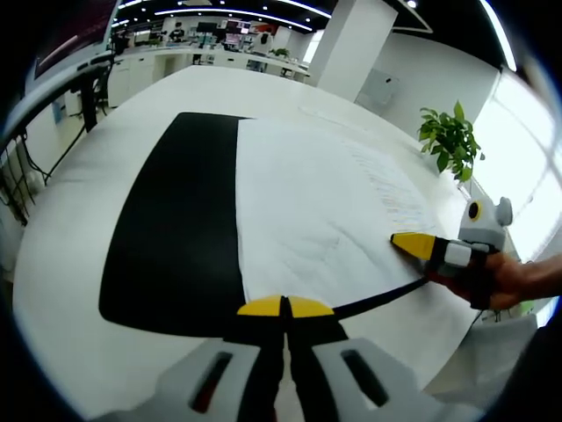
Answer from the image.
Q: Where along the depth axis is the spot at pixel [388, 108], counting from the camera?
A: 237.7 cm.
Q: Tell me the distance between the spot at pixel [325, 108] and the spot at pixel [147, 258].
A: 62.6 cm.
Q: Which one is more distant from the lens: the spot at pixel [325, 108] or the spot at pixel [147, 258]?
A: The spot at pixel [325, 108].
